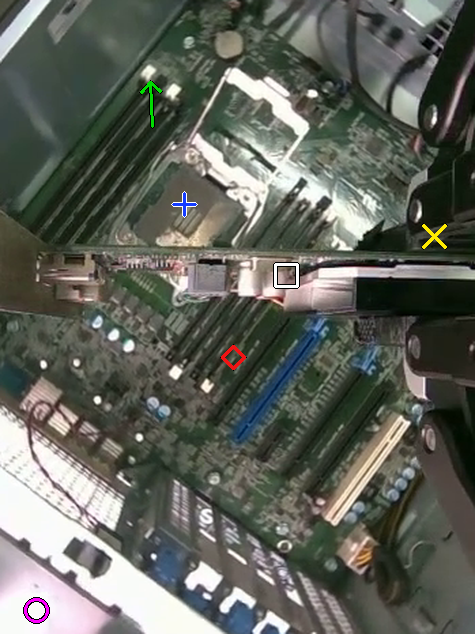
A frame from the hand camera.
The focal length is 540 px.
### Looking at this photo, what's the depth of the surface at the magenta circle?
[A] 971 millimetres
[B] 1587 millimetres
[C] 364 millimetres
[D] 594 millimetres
C

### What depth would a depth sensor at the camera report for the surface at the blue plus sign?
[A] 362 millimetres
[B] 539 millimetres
A

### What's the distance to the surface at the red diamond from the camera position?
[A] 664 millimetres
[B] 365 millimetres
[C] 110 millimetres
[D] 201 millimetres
B

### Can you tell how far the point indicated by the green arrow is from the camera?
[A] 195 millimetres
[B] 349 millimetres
B

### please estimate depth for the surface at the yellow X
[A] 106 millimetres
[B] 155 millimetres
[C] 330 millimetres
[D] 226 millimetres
A

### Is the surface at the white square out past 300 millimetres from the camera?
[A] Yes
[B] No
B

